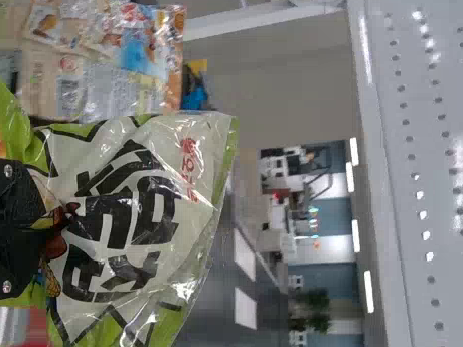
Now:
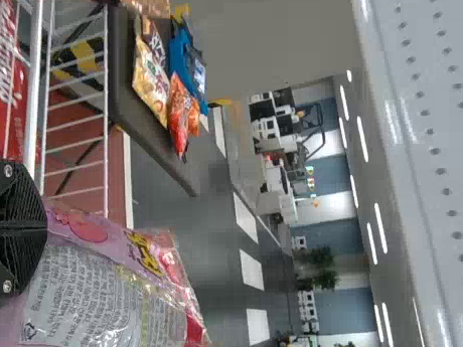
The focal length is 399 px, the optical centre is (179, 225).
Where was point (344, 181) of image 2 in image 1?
[346, 224]
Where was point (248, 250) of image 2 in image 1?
[243, 288]
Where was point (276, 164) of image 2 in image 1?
[281, 203]
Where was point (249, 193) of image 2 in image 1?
[250, 230]
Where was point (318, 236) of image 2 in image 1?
[316, 277]
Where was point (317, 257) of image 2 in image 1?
[313, 298]
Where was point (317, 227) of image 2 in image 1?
[315, 268]
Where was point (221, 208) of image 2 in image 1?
[221, 244]
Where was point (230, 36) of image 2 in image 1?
[246, 92]
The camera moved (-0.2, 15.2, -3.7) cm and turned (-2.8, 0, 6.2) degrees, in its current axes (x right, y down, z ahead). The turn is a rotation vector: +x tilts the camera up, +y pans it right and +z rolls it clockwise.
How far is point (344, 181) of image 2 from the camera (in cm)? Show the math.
In image 1: (346, 224)
Lens distortion: small
Without the rotation = (346, 224) rotated by (2.8, 0, -6.2) degrees = (344, 186)
Disparity in y = 186 - 181 = 5 px, too small to triangulate
Depth by eye ≈ 842.3 cm
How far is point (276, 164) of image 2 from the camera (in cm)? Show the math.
In image 1: (281, 203)
Lens distortion: small
Without the rotation = (281, 203) rotated by (2.8, 0, -6.2) degrees = (277, 172)
Disparity in y = 172 - 164 = 8 px, too small to triangulate
Depth by eye ≈ 719.8 cm
